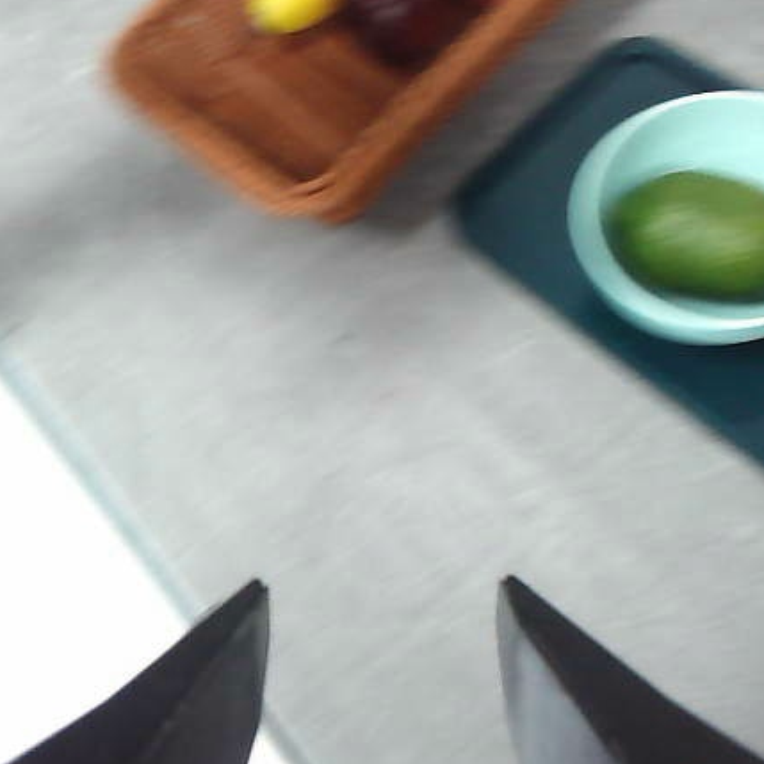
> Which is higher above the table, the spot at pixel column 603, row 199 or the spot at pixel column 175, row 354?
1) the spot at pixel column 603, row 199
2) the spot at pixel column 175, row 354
1) the spot at pixel column 603, row 199
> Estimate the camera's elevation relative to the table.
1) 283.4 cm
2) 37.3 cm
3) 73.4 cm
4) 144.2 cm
2) 37.3 cm
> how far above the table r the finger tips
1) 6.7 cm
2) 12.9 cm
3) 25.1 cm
3) 25.1 cm
